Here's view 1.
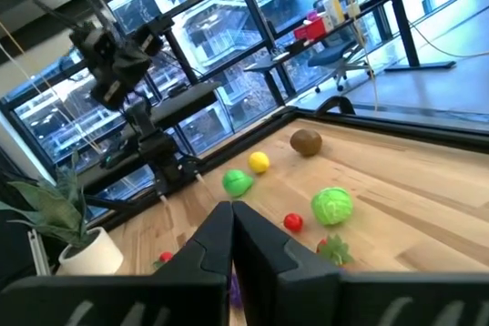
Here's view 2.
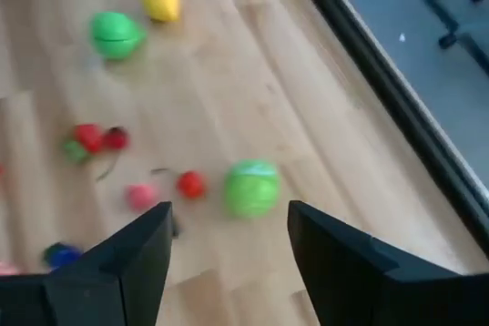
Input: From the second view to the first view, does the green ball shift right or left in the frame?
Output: Right.
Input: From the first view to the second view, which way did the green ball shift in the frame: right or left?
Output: Left.
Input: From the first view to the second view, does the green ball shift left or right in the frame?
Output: Left.
